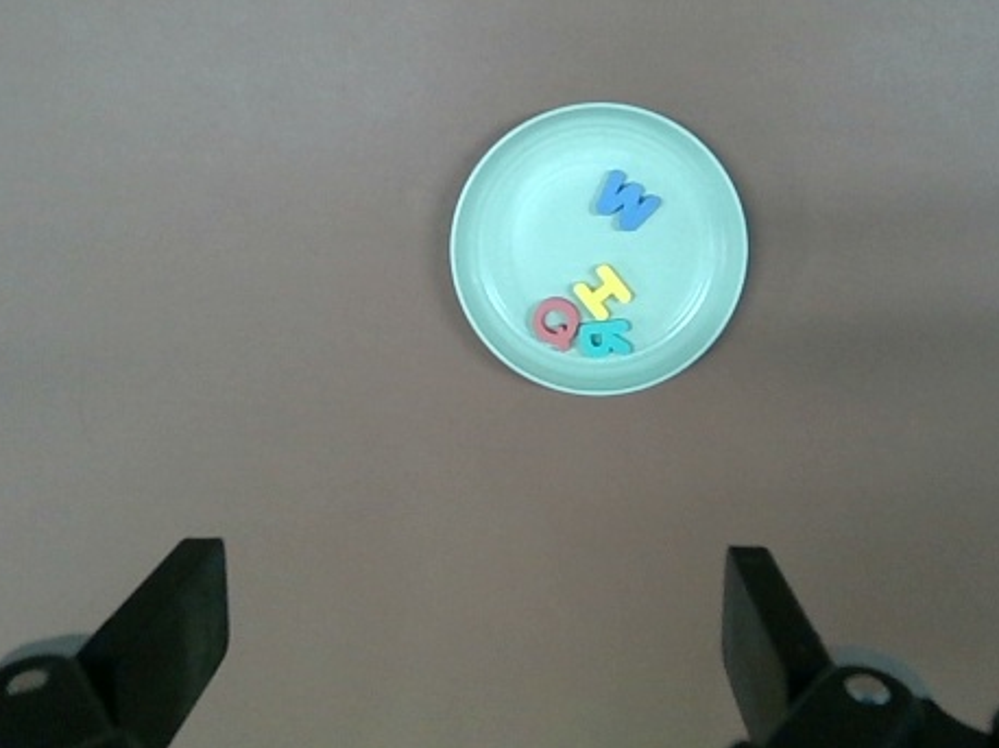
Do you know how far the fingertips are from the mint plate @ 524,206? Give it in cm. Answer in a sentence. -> The mint plate @ 524,206 lies roughly 44.1 centimeters from the fingertips.
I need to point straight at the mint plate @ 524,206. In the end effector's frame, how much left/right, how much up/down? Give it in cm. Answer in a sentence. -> The sideways and vertical offset from the gripper's axis to the mint plate @ 524,206 is 0.5 centimeters right and 6.8 centimeters up.
